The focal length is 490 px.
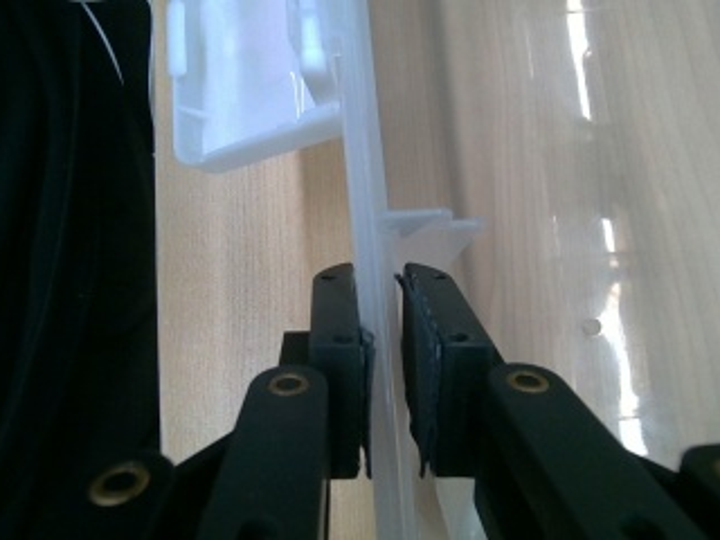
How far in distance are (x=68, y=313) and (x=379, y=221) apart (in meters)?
0.186

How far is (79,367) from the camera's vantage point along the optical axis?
0.220 meters

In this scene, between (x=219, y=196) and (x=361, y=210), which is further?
(x=219, y=196)

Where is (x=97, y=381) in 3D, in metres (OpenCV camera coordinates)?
(-0.126, 0.053, 0.229)

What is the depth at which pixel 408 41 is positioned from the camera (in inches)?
7.60

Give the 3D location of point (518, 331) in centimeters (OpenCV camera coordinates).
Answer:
(5.6, 2.2, 17.6)

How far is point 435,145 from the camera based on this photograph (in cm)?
18.7

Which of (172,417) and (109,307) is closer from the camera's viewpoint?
(172,417)

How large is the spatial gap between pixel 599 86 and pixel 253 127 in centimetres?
14.2

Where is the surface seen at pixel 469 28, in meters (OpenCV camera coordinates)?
(0.043, -0.095, 0.193)

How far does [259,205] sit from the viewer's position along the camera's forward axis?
0.187 m

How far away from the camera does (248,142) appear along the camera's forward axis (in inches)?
4.48

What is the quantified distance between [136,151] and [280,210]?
4.86 inches

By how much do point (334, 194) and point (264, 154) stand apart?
2.76 inches

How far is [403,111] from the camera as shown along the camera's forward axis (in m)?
0.189

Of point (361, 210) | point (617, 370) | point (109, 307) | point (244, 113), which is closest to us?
point (361, 210)

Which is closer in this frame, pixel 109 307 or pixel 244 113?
pixel 244 113

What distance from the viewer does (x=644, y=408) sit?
0.171 meters

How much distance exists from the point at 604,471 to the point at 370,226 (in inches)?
1.78

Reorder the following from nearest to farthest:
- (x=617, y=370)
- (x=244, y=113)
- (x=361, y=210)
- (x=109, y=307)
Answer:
(x=361, y=210)
(x=244, y=113)
(x=617, y=370)
(x=109, y=307)

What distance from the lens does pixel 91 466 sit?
0.753ft

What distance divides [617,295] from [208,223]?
15.2 cm

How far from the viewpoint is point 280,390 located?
67mm
